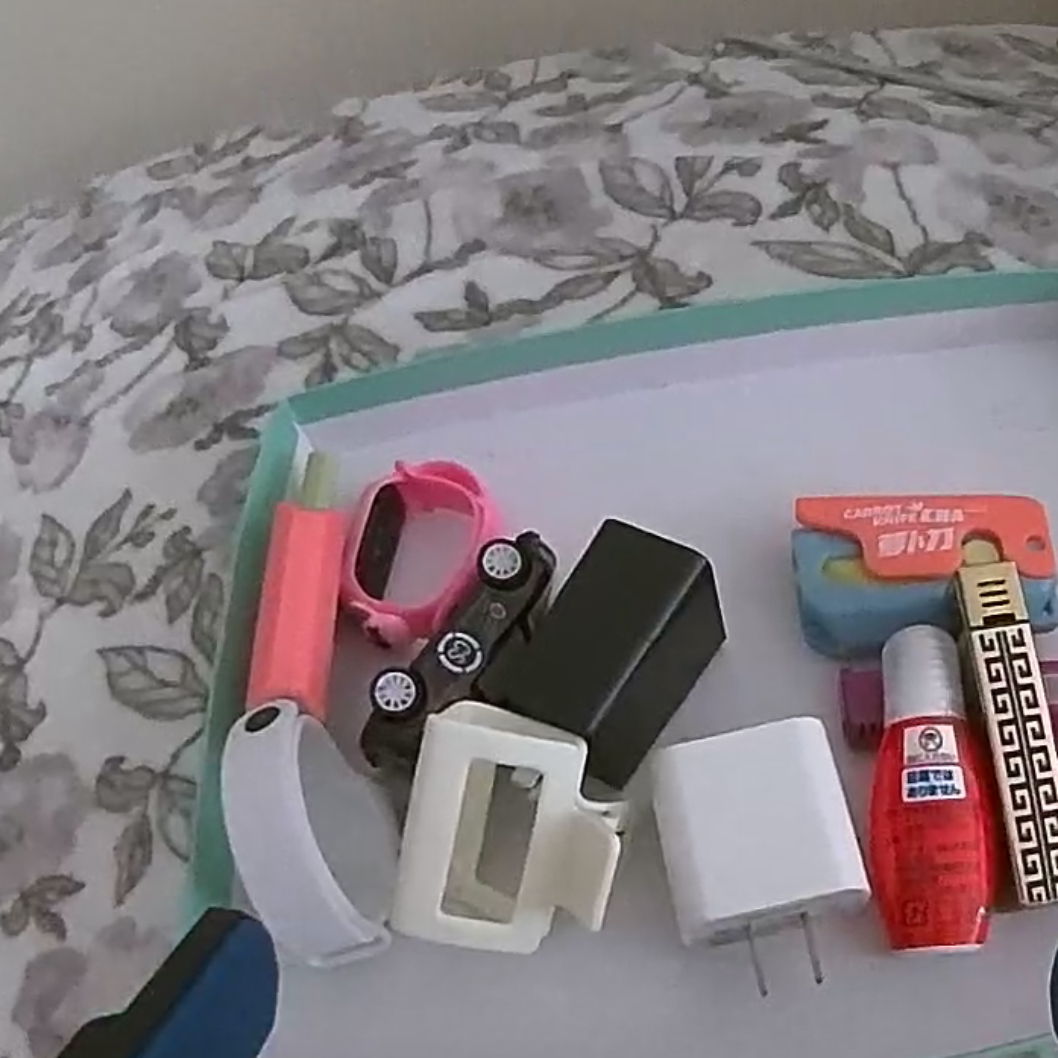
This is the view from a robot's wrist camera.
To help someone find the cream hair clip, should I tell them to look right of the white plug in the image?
no
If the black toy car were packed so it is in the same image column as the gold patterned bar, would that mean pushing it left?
no
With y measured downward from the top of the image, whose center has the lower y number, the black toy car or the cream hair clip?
the black toy car
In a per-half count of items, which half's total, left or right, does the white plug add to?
right
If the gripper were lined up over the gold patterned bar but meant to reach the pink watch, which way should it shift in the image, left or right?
left
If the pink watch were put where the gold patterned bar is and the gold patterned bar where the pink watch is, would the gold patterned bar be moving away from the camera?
yes
